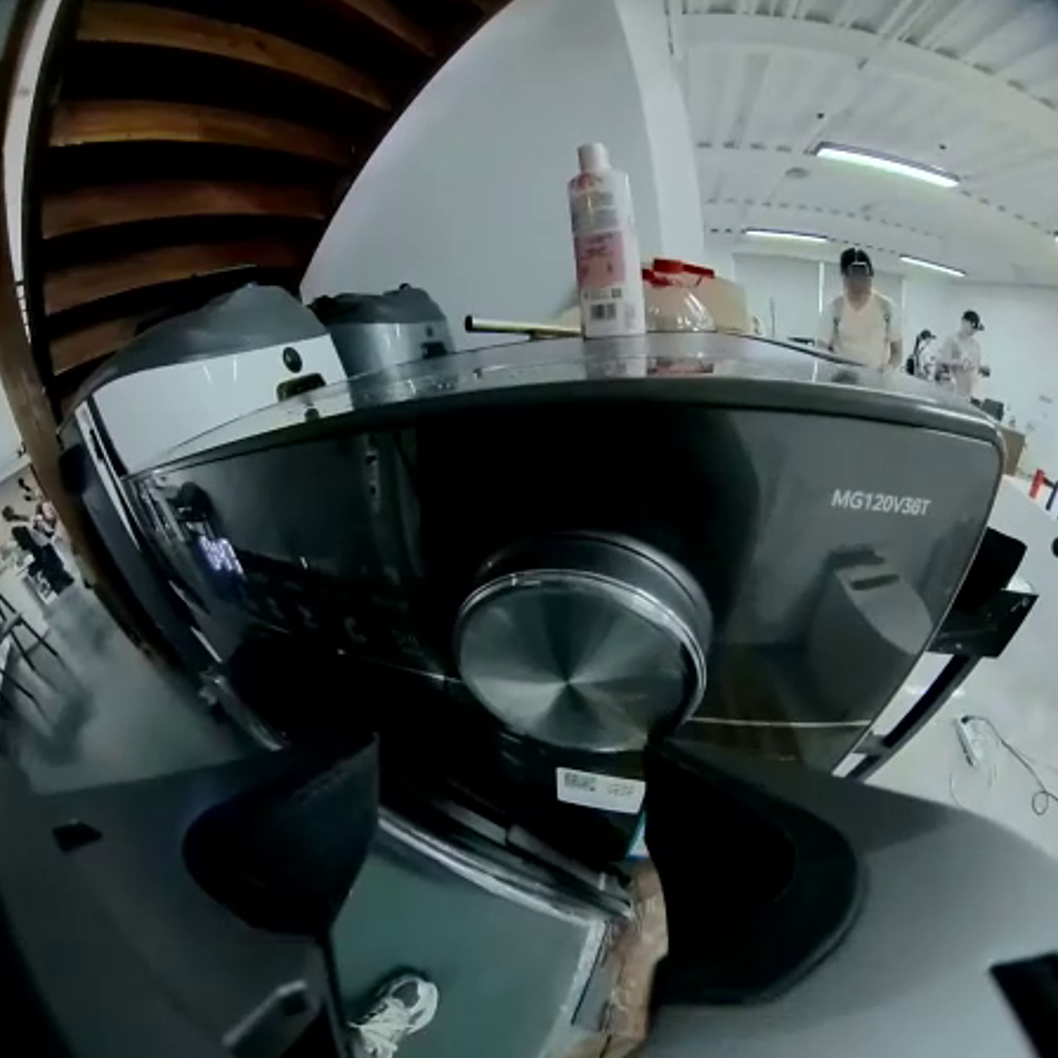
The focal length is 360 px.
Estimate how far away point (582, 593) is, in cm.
7.1
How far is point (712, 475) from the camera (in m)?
0.065
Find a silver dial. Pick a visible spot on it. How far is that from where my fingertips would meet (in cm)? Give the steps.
Where the fingertips would meet: pixel (478, 737), depth ≈ 10.7 cm
Silver dial: pixel (579, 643), depth ≈ 7.7 cm
Forward = object depth − fingertip depth = 7.7 − 10.7 = -3.0 cm
Right of the fingertips ≈ 2.4 cm
Down from the fingertips ≈ -3.7 cm
Distance = √(forward² + right² + down²) = √((-3.0)² + 2.4² + (-3.7)²) = 5.3 cm
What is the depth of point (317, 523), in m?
0.106
